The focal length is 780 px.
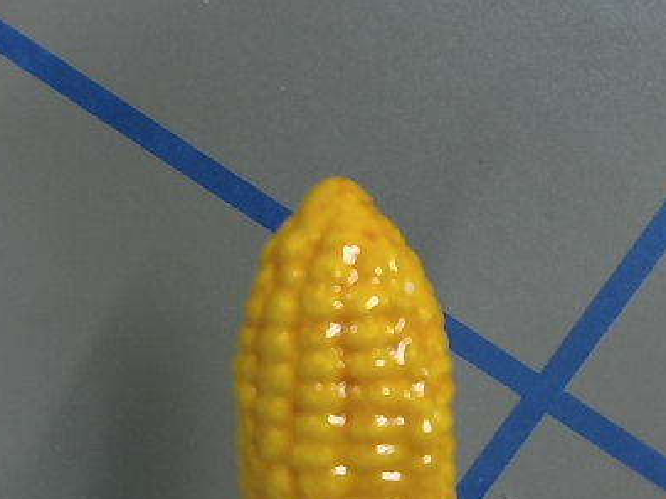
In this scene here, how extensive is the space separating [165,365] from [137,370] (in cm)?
1.1

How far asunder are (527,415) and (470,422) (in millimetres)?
20

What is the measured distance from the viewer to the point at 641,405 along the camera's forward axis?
0.917 ft

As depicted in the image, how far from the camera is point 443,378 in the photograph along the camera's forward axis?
13.8 centimetres

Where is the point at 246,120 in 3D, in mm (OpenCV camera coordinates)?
(-30, -45, 265)

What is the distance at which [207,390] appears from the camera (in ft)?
0.910

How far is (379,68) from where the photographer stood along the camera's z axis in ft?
0.863

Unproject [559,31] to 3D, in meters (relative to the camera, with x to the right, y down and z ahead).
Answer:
(0.075, -0.073, 0.262)

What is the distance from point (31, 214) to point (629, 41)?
0.699ft

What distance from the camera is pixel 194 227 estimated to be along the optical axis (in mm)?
270

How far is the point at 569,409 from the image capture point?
27.9cm

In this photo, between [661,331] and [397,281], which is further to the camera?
[661,331]

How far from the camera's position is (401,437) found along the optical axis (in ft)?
0.433

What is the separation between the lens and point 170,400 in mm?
278

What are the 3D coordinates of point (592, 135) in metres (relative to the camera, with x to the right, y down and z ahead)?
(0.087, -0.039, 0.267)

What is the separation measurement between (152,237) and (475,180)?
11.4cm

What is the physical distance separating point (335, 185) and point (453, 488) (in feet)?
0.189

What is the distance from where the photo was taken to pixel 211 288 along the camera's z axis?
0.272 metres

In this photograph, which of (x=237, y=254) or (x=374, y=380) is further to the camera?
(x=237, y=254)

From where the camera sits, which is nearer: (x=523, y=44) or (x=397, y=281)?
(x=397, y=281)

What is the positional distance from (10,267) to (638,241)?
219mm
